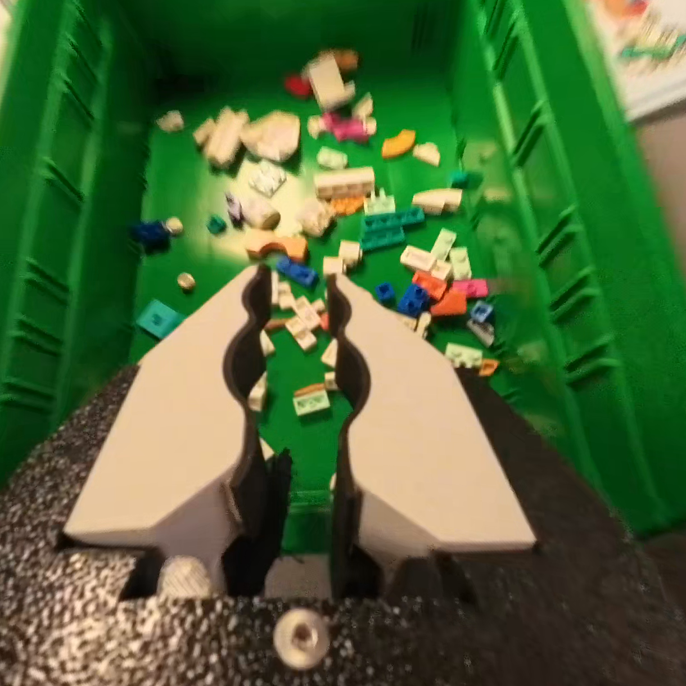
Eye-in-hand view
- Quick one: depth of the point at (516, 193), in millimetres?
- 194 mm.
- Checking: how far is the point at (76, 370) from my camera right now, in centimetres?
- 18.1 cm.
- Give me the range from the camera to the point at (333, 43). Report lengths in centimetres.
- 27.2 cm.
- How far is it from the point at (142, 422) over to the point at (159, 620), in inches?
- 1.4 in.
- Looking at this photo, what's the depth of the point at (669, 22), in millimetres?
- 274 mm.
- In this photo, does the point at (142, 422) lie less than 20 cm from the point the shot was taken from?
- Yes.
